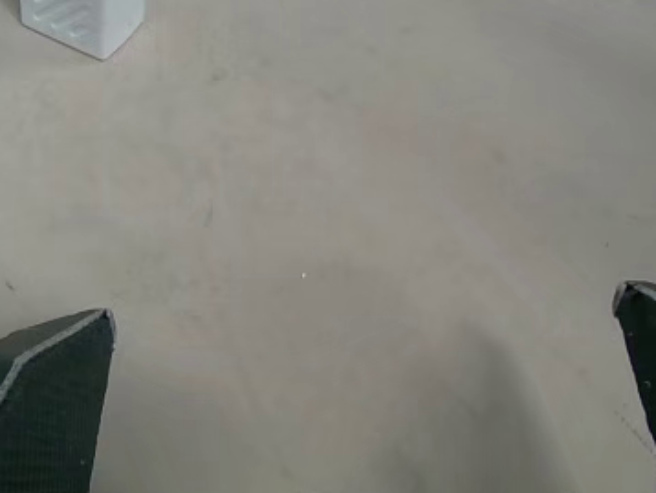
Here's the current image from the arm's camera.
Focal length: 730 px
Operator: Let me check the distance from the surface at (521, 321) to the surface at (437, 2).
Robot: 91 millimeters
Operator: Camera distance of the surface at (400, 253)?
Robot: 133 millimeters
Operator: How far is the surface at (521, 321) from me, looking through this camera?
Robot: 128 millimeters
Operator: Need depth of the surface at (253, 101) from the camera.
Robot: 150 millimeters
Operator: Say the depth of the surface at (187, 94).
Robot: 147 millimeters
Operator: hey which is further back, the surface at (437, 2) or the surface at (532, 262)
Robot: the surface at (437, 2)
